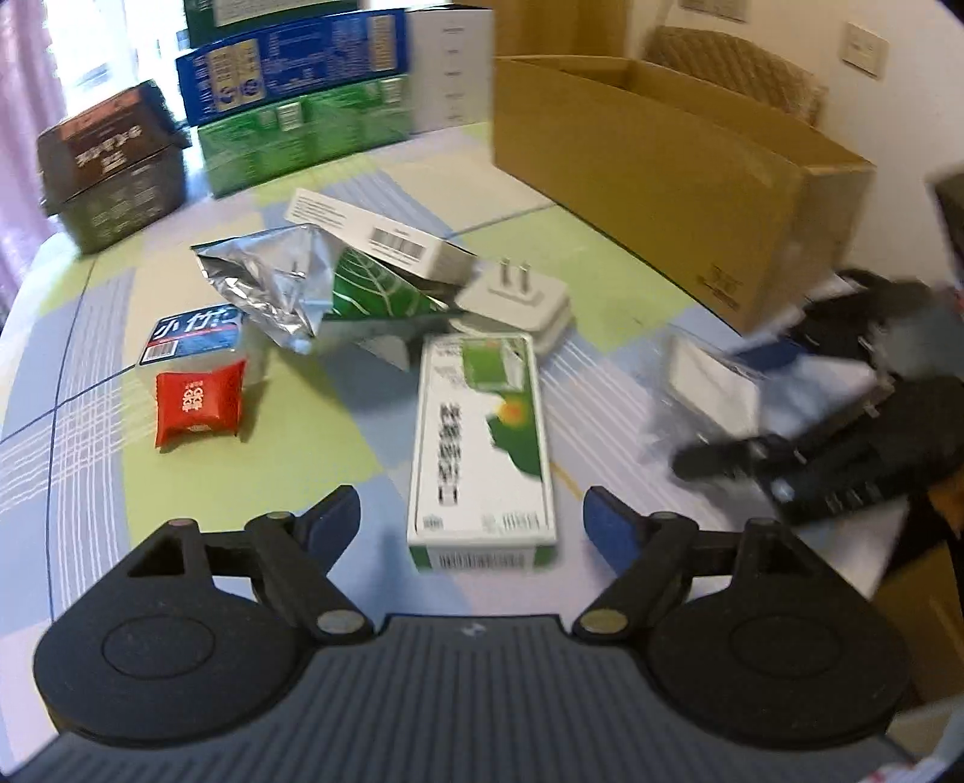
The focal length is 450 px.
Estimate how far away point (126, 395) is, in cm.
24.5
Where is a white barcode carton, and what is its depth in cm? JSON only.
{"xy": [480, 496], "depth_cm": 17.1}
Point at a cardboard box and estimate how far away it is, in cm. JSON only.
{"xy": [728, 194], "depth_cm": 23.5}
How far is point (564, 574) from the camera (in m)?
0.177
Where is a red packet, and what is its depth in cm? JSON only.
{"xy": [192, 400], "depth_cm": 21.5}
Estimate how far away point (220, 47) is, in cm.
31.9
